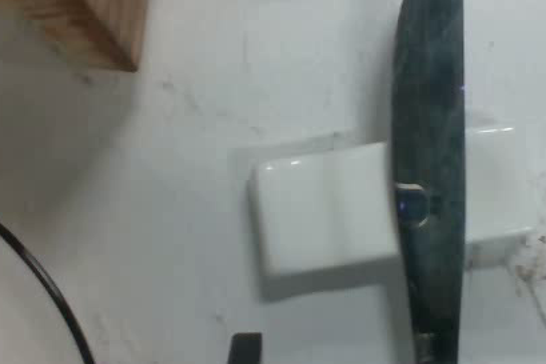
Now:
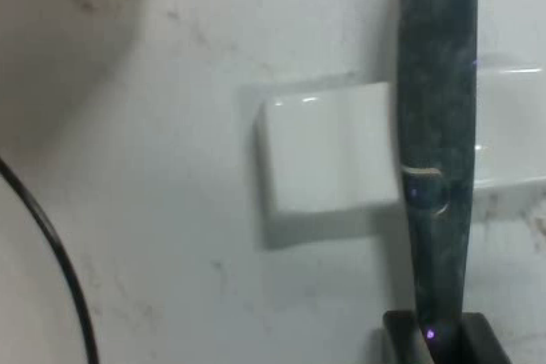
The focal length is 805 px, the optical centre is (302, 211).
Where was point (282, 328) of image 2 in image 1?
out of view
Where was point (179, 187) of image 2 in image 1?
[178, 247]
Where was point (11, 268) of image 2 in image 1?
[23, 333]
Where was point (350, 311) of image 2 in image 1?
[344, 359]
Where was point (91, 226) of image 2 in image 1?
[97, 287]
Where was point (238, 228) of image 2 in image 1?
[235, 284]
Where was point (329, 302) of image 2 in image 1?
[323, 351]
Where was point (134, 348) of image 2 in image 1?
out of view
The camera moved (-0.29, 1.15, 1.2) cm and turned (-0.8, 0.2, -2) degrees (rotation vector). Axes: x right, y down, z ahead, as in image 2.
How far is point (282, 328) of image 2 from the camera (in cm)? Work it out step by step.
In image 1: out of view, so can't triangulate
Depth by eye: about 19.6 cm
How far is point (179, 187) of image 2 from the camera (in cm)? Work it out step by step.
In image 1: (178, 247)
Lens distortion: small
Corrected for the turn = (178, 247) rotated by (0.8, -0.2, 2) degrees = (174, 231)
Disparity in y = 231 - 187 = 44 px
Pixels from centre = 231 - 211 = 20 px
Depth = (focal length * move down - pixels from centre * move ahead) / disparity = (805 * 1.15 - 20 * 1.2) / 44 = (925.75 - 24) / 44 = 901.75 / 44 = 20.5 cm
